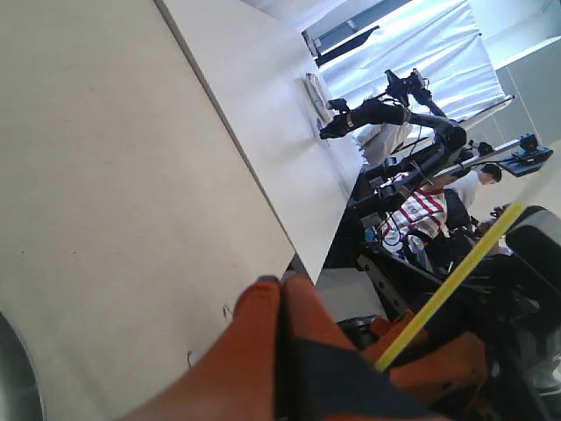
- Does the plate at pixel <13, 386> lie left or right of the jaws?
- left
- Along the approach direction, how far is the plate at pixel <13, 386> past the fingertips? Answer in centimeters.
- 14.9 centimetres
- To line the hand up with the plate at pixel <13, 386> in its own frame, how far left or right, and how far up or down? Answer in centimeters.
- left 19.7 centimetres; down 17.5 centimetres
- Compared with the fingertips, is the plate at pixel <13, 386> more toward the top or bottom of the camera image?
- bottom
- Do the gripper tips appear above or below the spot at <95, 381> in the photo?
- above
